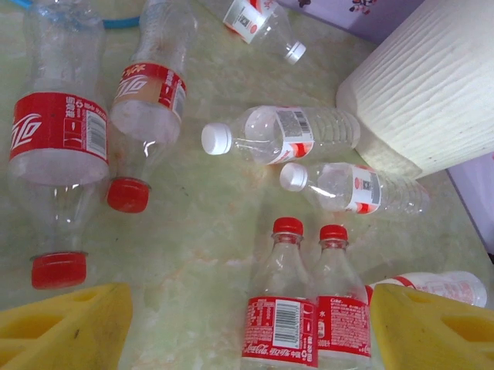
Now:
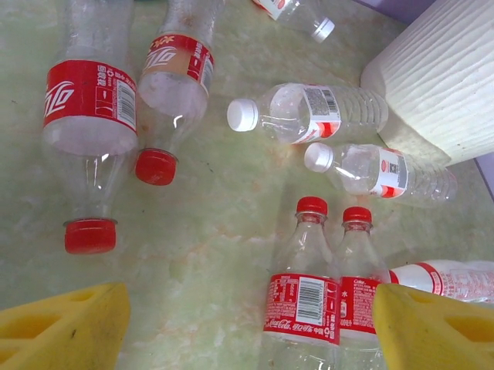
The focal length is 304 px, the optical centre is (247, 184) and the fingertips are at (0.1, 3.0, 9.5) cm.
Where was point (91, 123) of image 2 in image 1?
[59, 155]
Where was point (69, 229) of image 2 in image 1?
[37, 264]
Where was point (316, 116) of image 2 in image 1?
[288, 137]
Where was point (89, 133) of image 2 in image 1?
[57, 165]
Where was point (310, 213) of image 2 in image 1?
[286, 233]
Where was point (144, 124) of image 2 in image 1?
[117, 151]
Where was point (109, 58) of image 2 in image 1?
[78, 89]
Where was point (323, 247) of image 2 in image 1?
[299, 267]
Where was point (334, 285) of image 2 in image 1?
[310, 306]
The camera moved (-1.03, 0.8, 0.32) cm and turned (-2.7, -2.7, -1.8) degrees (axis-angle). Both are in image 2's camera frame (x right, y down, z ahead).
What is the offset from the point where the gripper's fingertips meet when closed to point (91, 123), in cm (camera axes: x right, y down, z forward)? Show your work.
Match in image 1: (59, 155)
Lens distortion: small
Corrected for the turn = (59, 155) rotated by (2.7, 2.7, 1.8) degrees = (78, 136)
Disparity in x = 78 - 91 = -13 px
Pixels from centre = 78 - 247 = -169 px
Depth = (focal length * move right - pixels from centre * move ahead) / disparity = (304 * (-1.03) - (-169) * 0.32) / (-13) = (-313.12 - (-54.08)) / (-13) = -259.04 / (-13) = 19.9 cm
Right of the camera = (x - centre x) * depth / focal length = (91 - 247) * 19.9 / 304 = -10.2 cm
Down from the camera = (y - centre y) * depth / focal length = (123 - 184) * 19.9 / 304 = -4.0 cm
From the fingertips = (right, down, depth) - fingertips = (-10.2, -4.0, 19.9) - (0.1, 3.0, 9.5) = (-10.3, -7.0, 10.4) cm
Between the fingers? no
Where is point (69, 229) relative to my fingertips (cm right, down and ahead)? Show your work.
Match in image 1: (37, 264)
Lens distortion: small, but the point shifts too little to triangulate reliably
Depth ≈ 18.7 cm
Right of the camera = (x - centre x) * depth / focal length = (69 - 247) * 18.7 / 304 = -10.9 cm
Down from the camera = (y - centre y) * depth / focal length = (229 - 184) * 18.7 / 304 = 2.8 cm
From the fingertips = (right, down, depth) - fingertips = (-10.9, 2.8, 18.7) - (0.1, 3.0, 9.5) = (-11.0, -0.2, 9.2) cm
Between the fingers? no
